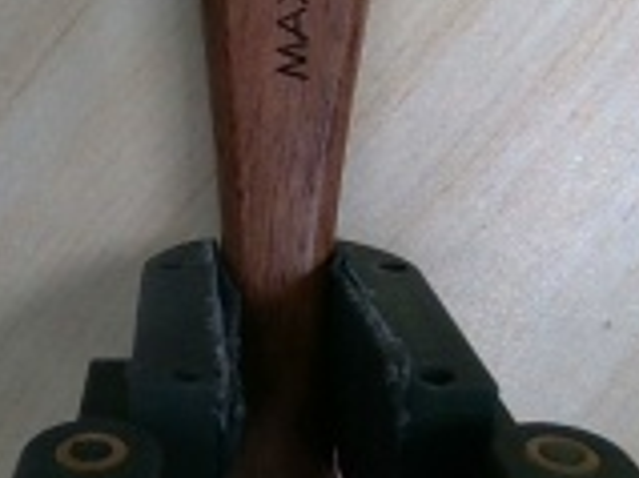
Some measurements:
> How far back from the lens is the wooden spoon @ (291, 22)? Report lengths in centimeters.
8.8 cm.
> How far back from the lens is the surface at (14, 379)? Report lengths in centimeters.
10.8 cm.
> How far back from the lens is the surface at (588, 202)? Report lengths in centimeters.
12.0 cm.
